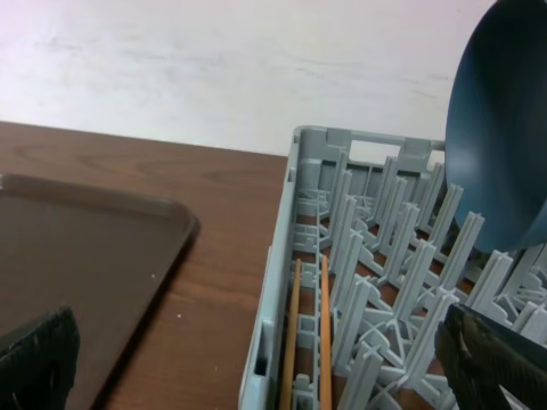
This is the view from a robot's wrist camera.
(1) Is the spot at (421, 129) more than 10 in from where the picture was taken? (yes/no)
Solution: yes
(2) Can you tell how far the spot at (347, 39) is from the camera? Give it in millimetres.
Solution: 513 mm
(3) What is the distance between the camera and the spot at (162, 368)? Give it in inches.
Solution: 10 in
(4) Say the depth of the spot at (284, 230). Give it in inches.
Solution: 10 in
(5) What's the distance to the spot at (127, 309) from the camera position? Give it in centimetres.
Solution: 31 cm
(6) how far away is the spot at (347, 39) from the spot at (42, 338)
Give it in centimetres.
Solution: 53 cm
